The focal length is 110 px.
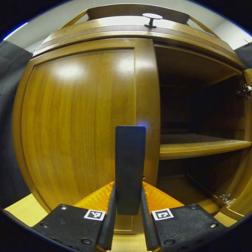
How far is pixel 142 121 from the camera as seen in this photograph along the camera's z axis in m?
0.131

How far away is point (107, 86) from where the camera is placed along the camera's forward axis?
0.134 meters

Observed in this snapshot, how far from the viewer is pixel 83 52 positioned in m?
0.133

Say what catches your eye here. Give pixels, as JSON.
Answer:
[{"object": "round black knob", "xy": [151, 19]}]

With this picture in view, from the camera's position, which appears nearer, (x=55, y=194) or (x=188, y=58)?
(x=55, y=194)

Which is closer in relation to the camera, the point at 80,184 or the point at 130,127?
the point at 130,127

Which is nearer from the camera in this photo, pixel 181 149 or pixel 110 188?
pixel 110 188

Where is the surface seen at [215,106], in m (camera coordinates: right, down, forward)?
(0.308, -0.079, 0.289)

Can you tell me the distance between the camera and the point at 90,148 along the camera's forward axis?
13.4 centimetres

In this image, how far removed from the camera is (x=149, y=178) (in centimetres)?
12.8

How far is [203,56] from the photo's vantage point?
14.1cm

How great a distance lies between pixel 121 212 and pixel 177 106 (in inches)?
19.04

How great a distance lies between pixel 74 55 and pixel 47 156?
7.39 inches

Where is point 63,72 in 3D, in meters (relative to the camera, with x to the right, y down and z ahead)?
(-0.095, -0.093, 0.134)

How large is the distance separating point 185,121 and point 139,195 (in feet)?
1.488

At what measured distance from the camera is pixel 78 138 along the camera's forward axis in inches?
5.30

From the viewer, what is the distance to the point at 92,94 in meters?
0.134

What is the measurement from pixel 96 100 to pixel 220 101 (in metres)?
0.374
